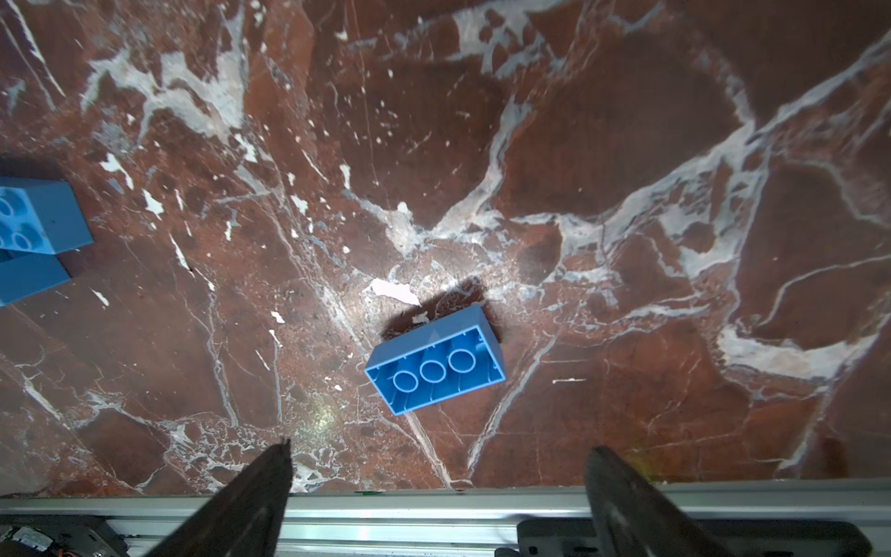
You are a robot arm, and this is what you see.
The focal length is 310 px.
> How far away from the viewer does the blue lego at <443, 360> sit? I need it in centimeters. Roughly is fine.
16 cm
